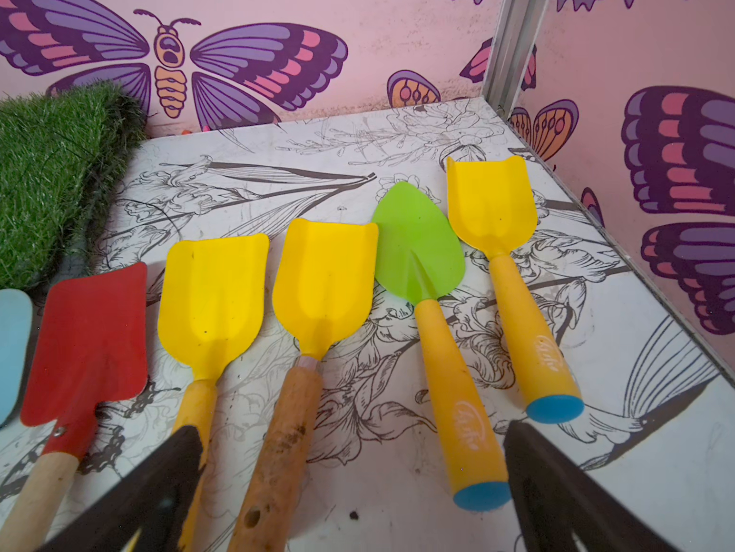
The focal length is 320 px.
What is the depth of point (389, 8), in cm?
35.7
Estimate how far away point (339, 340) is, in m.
0.204
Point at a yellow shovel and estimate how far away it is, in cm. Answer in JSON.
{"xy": [210, 316], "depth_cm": 21.3}
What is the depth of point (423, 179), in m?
0.309
